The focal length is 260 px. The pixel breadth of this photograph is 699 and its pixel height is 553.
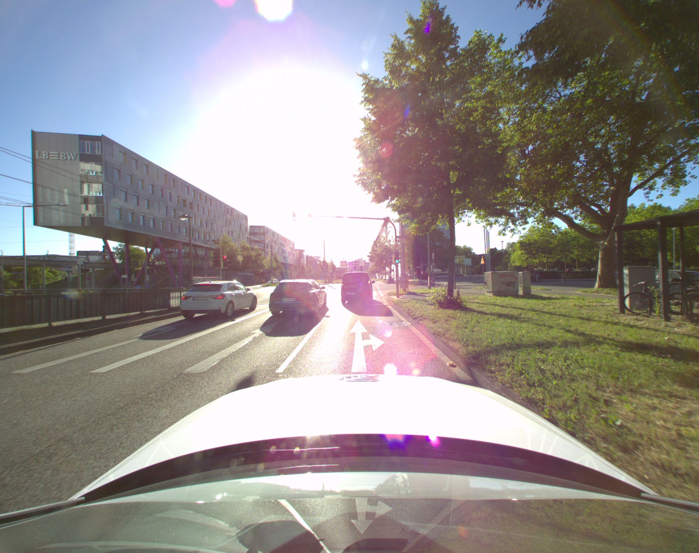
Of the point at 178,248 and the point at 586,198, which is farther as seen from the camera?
the point at 178,248

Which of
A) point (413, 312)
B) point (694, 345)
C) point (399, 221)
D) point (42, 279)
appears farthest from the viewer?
point (42, 279)

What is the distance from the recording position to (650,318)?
6.89m

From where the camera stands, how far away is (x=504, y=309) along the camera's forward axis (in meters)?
9.69

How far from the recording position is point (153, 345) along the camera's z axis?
19.7 ft

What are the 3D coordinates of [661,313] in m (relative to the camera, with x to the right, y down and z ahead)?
(8.93, 1.11, 7.61)

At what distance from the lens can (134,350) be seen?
558 centimetres

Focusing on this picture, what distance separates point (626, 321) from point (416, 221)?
8.17m

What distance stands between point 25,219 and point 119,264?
57.8m

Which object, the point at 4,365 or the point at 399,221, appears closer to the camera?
the point at 4,365

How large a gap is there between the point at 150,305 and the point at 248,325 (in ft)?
16.0

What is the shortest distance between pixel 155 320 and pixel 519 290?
17144 mm

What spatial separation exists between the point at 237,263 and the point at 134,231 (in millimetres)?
21105

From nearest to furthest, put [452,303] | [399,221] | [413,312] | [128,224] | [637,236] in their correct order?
[413,312] < [452,303] < [399,221] < [637,236] < [128,224]

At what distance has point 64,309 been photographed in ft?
23.6

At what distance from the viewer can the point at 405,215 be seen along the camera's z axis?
13.6 m

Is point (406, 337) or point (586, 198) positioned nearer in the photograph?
point (406, 337)

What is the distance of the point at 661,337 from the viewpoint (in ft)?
16.7

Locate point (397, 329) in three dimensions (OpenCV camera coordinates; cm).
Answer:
(124, 155, 755)

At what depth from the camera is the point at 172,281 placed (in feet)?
237

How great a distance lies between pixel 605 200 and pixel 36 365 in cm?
2779

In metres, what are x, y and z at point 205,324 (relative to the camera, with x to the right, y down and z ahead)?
(-4.92, 1.61, 8.66)

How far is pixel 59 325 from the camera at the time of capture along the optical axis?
7009 mm
